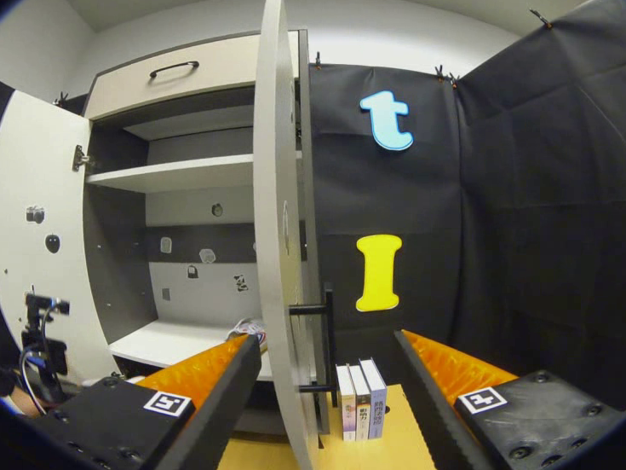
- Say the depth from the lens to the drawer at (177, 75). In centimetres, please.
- Its depth is about 40.7 centimetres.
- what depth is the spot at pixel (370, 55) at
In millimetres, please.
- Depth: 966 millimetres.
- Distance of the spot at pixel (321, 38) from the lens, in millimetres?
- 955 millimetres or so.
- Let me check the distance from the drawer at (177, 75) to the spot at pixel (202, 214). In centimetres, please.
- It's about 43.4 centimetres.
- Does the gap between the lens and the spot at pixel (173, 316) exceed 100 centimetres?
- no
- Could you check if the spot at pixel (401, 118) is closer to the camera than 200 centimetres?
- yes
